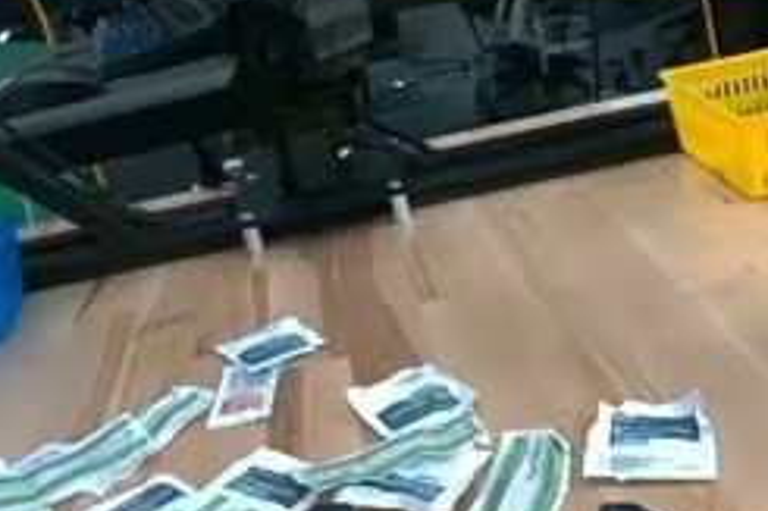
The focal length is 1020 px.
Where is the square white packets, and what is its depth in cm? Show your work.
Position in the image: (653, 440)
Endpoints: (587, 437), (716, 437)
Apparent size = 716 - 587 = 129 px
True size ≈ 5.0 cm
Distance from the camera = focal length · true size / apparent size = 1020 · 5.0 / 129 = 39.5 cm
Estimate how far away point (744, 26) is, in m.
2.524
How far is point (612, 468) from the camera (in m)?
0.394
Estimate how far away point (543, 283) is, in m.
0.571
